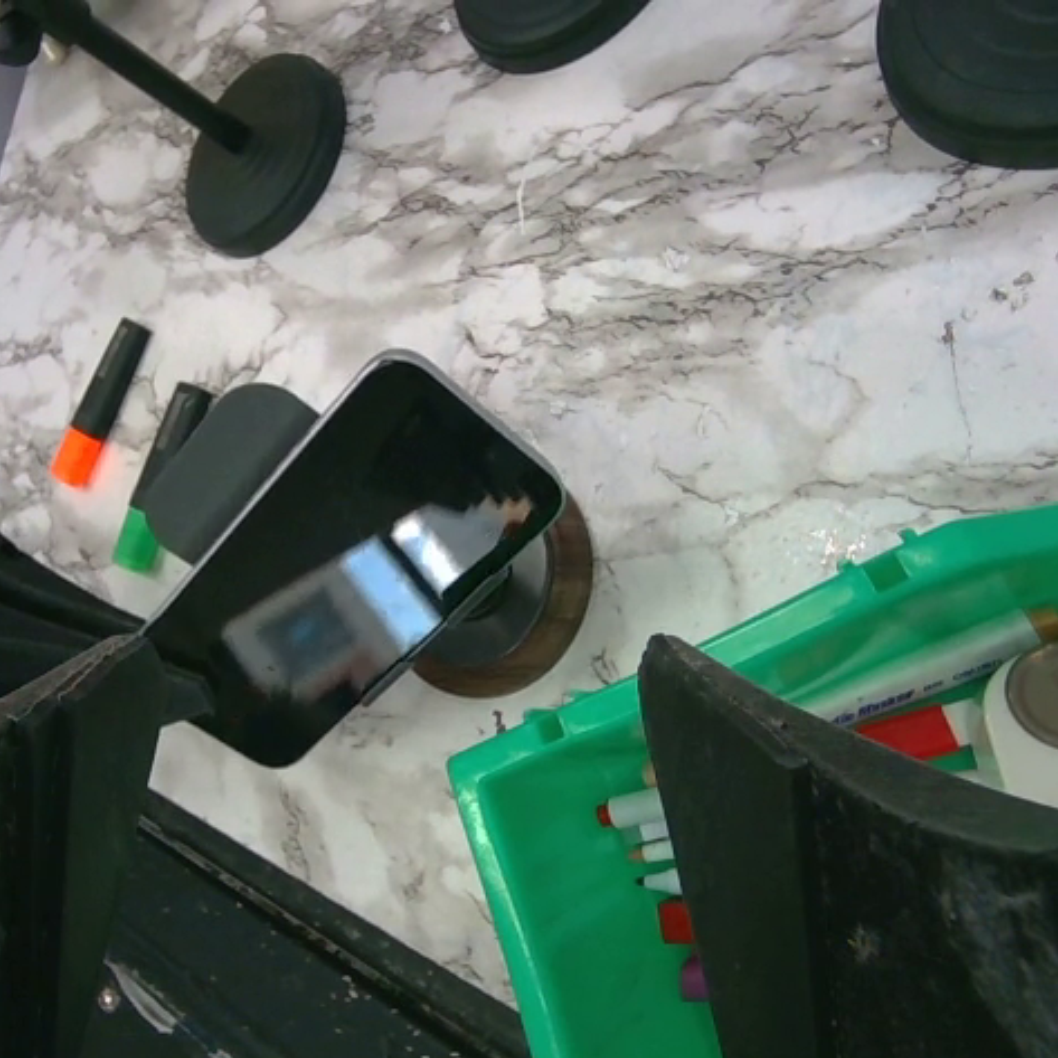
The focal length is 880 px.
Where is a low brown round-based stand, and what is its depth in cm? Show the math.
Location: (524, 625)
Edge pixels: (452, 694), (591, 551)
Apparent size = √((591 - 452)² + (694 - 551)²) = 199 px
Physical size ≈ 7.7 cm
Distance from the camera = focal length · physical size / apparent size = 880 · 7.7 / 199 = 34.1 cm
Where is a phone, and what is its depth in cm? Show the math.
Location: (405, 502)
Edge pixels: (259, 490), (425, 643)
Apparent size = √((425 - 259)² + (643 - 490)²) = 226 px
Physical size ≈ 7.0 cm
Distance from the camera = focal length · physical size / apparent size = 880 · 7.0 / 226 = 27.3 cm
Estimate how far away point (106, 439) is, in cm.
53.0
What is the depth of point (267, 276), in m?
0.466
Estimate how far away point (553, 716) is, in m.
0.228
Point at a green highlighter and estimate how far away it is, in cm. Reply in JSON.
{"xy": [133, 549], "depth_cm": 46.9}
